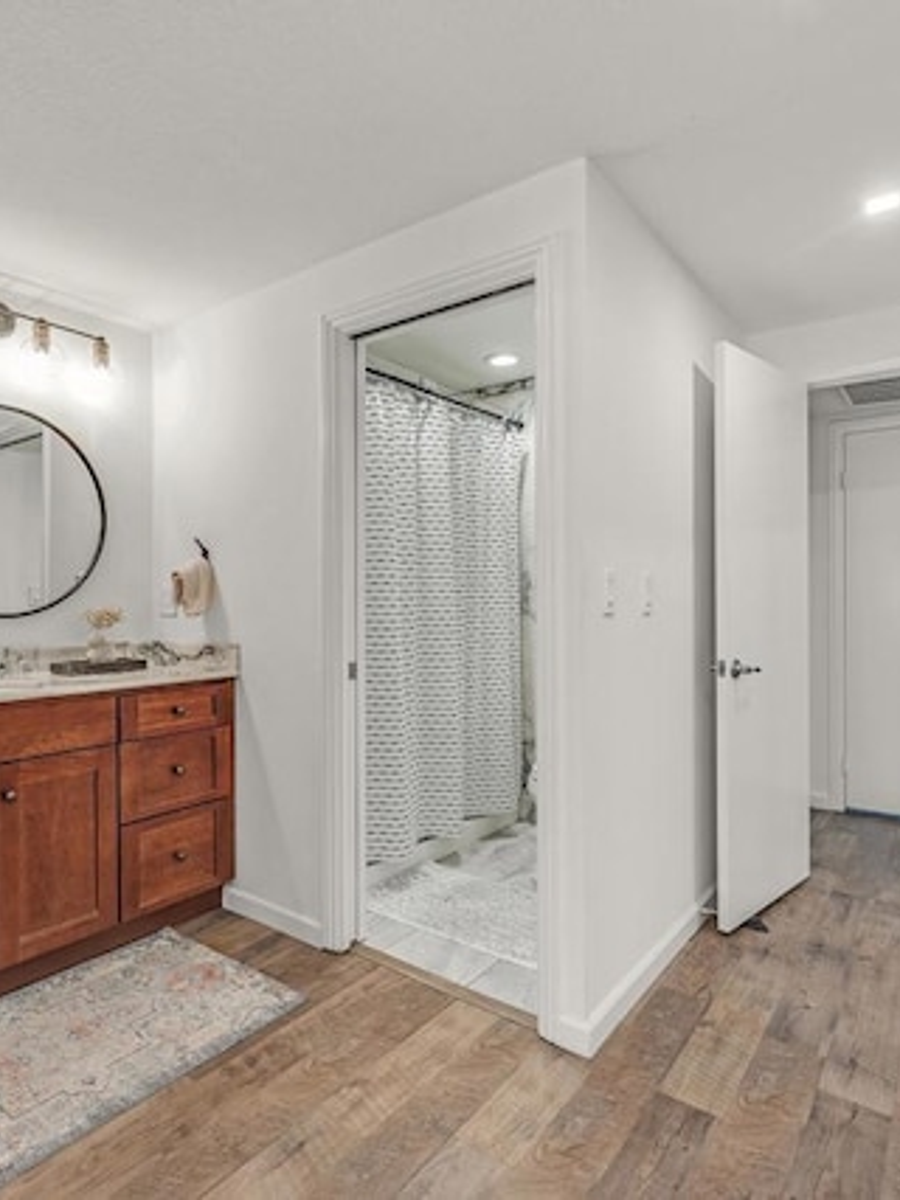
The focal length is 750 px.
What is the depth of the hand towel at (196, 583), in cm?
292.2
